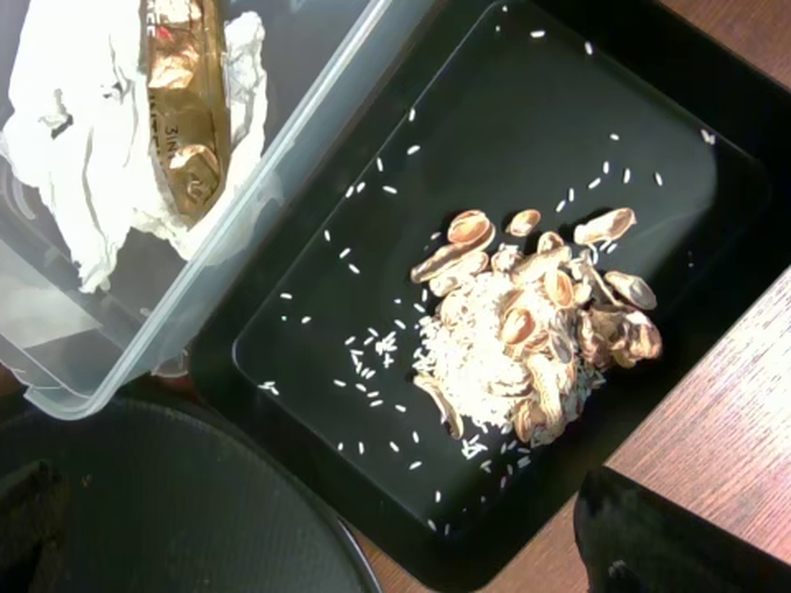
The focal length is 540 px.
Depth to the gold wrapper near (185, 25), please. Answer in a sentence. By my estimate, the gold wrapper near (185, 25) is 273 mm from the camera.
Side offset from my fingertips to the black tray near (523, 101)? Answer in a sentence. With respect to the gripper tips, the lateral displacement of the black tray near (523, 101) is 103 mm to the right.
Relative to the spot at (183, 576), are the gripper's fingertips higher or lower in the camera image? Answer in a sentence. The gripper's fingertips are higher in the camera image.
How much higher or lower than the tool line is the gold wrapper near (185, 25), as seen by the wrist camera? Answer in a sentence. In the wrist view, the vertical jog that puts the tool tip in line with the gold wrapper near (185, 25) is 84 mm up.
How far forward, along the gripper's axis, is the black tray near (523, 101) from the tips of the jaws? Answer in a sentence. Along where the gripper points, the separation between its tips and the black tray near (523, 101) is 216 mm.
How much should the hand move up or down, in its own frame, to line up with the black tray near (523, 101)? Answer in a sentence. In end-effector coordinates, the vertical delta from the gripper's pointing axis to the black tray near (523, 101) is 48 mm up.
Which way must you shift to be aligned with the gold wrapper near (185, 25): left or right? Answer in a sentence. Aligning the TCP with the gold wrapper near (185, 25) requires a shift to the left.
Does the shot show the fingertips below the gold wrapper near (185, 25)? Yes.
